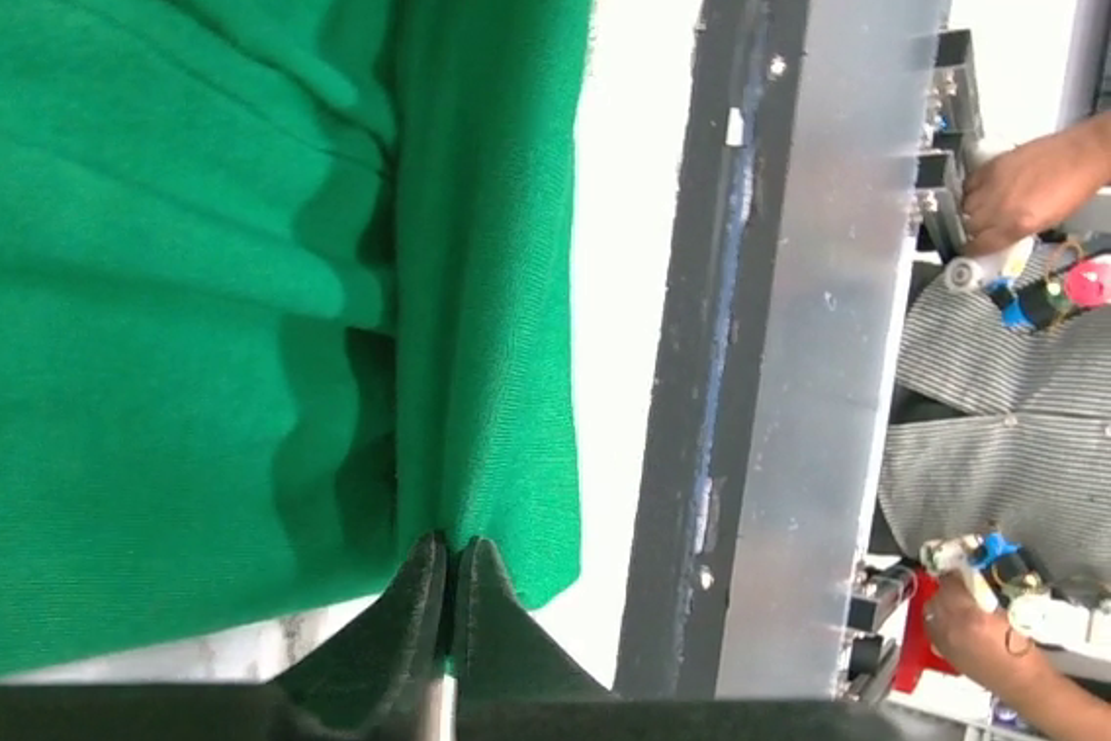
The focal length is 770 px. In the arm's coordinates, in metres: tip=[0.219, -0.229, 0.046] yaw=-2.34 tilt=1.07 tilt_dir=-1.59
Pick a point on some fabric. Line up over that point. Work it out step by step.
Fabric: pixel (214, 247)
Going straight down, the gripper lands at: (373, 534)
Error right in the image: about -0.029 m
Error up in the image: about 0.058 m
Image right, in the arm's axes = (cos(yaw), sin(yaw)) = (cos(-2.34), sin(-2.34)) = (-0.696, -0.718)
Image up, in the arm's axes = (-sin(yaw), cos(yaw)) = (0.718, -0.696)
Move = error right * image right + error up * image up = -0.029 * (-0.696, -0.718) + 0.058 * (0.718, -0.696) = (0.062, -0.020) m
Target = tip + move = (0.219, -0.229) + (0.062, -0.020) = (0.281, -0.249) m
Length of the move = sqrt(0.062^2 + (-0.020)^2) = 0.065 m
Lined up already (within 0.02 m)? 0.065 >= 0.02, so no
